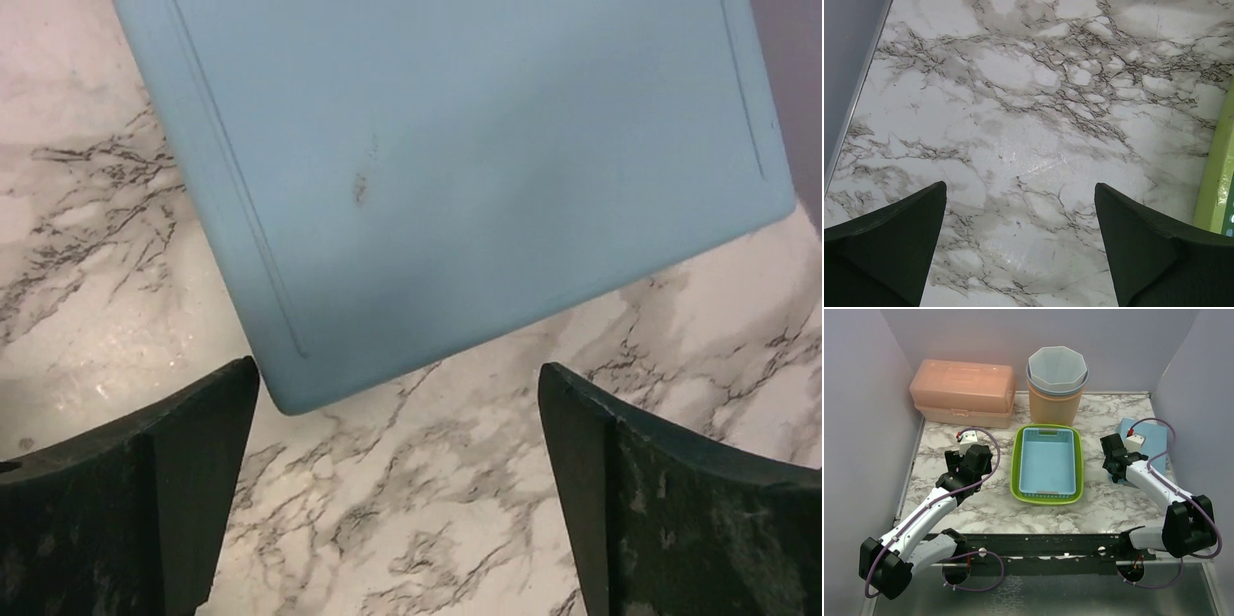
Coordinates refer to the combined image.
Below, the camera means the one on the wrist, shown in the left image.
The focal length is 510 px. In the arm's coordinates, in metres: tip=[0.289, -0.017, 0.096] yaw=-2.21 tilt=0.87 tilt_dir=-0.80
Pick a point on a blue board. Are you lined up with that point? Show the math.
Blue board: at (488, 169)
Spot straight below the gripper: (395, 377)
Error right in the picture ~ 0.028 m
Error up in the picture ~ 0.061 m
Picture right, in the arm's axes = (cos(yaw), sin(yaw)) = (cos(-2.21), sin(-2.21)) = (-0.597, -0.803)
Picture up, in the arm's axes = (-sin(yaw), cos(yaw)) = (0.803, -0.597)
Move = error right * picture right + error up * picture up = 0.028 * (-0.597, -0.803) + 0.061 * (0.803, -0.597) = (0.032, -0.059) m
Target = tip + move = (0.289, -0.017) + (0.032, -0.059) = (0.321, -0.076) m
Distance to move = sqrt(0.032**2 + (-0.059)**2) = 0.067 m
Lined up (within 0.02 m)? 0.067 >= 0.02, so no
